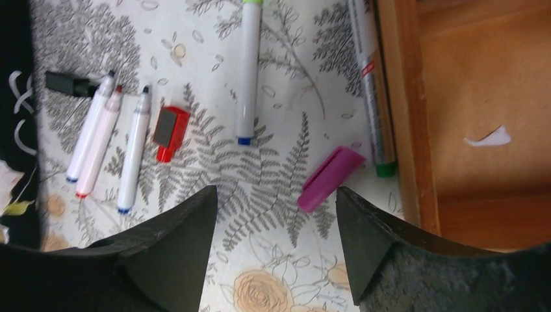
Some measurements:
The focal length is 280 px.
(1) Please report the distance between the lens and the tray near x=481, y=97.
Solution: 0.124 meters
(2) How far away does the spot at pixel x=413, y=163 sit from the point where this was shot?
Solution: 0.095 meters
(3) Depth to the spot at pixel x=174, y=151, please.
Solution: 0.176 meters
